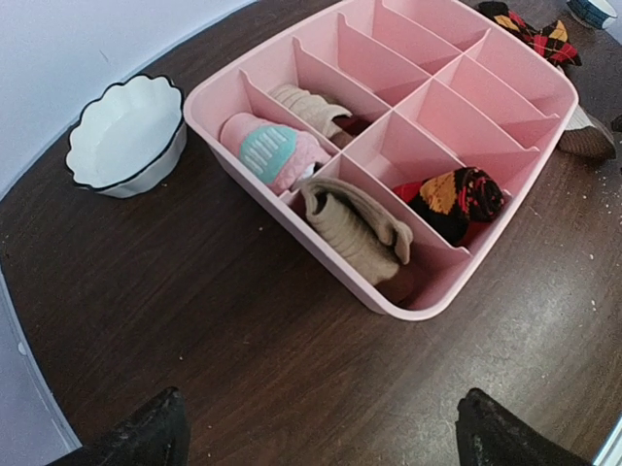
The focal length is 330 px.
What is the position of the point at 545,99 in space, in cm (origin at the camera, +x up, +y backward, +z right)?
(15.0, -26.4, 23.7)

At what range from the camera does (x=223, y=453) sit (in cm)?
22.3

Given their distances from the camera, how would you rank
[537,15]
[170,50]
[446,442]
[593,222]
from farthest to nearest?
[537,15], [170,50], [593,222], [446,442]

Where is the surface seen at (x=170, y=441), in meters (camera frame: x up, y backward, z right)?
(-0.061, -0.081, -0.046)

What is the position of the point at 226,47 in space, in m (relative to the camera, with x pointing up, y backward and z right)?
(0.248, -0.353, -0.117)

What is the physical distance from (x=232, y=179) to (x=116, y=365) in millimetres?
205

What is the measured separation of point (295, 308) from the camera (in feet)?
0.852

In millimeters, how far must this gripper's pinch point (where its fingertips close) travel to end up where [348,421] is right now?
166

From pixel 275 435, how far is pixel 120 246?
0.727ft

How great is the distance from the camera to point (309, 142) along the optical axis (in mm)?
221

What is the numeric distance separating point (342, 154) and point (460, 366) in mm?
195

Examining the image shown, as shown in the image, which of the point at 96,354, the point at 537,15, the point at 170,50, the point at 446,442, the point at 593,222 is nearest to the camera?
the point at 446,442

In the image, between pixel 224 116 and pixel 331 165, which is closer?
pixel 331 165

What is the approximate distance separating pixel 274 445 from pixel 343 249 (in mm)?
166

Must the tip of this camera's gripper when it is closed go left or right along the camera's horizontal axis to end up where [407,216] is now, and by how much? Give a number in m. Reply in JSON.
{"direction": "right", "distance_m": 0.059}

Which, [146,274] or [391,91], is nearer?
[146,274]

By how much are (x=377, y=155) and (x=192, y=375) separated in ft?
0.832

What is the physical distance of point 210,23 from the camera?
1.229ft

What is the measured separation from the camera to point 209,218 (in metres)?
0.283

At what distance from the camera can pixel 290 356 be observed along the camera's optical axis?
248 millimetres

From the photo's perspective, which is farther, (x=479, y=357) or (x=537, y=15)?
(x=537, y=15)

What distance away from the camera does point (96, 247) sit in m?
0.275

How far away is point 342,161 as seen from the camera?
0.744ft

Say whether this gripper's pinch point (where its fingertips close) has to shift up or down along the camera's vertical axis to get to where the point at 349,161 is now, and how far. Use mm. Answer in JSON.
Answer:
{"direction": "up", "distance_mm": 109}

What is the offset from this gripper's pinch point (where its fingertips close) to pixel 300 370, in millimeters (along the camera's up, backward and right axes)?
(-48, -152, -16)

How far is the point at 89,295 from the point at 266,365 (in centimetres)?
18.6

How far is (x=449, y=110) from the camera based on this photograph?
264mm
